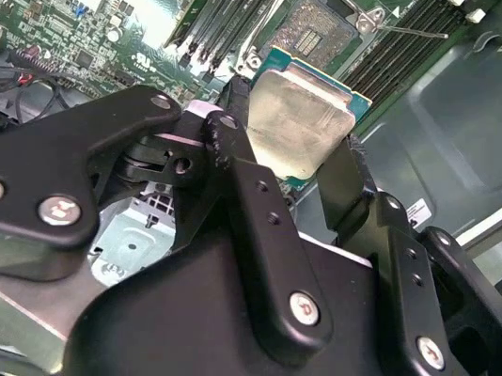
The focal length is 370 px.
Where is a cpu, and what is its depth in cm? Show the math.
Position in the image: (301, 122)
Endpoints: (250, 92), (336, 146)
Size in pixels = √((336 − 250)² + (146 − 92)²) = 102 px
Actual size ≈ 4.2 cm
Depth = focal length × actual size ÷ size in pixels = 370 × 4.2 ÷ 102 = 15.2 cm
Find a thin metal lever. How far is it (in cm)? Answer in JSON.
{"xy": [424, 34], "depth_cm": 27.4}
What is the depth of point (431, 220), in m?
0.219
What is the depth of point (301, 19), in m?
0.268
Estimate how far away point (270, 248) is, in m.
0.069
